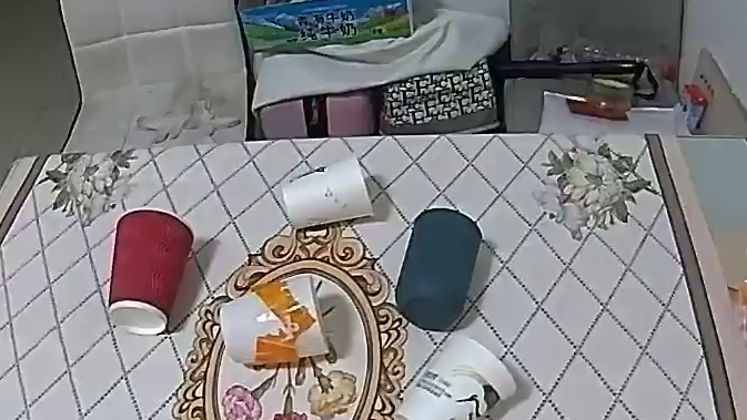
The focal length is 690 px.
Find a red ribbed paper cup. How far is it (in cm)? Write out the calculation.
Pixel: (155, 243)
Endpoints: (127, 331), (162, 210)
Apparent span = √((162 − 127)² + (331 − 210)²) = 126 px
Physical span ≈ 13.1 cm
Depth = focal length × physical span ÷ apparent span = 690 × 13.1 ÷ 126 = 71.7 cm
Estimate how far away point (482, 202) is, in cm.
79.8
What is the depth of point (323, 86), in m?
1.362
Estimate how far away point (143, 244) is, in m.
0.666
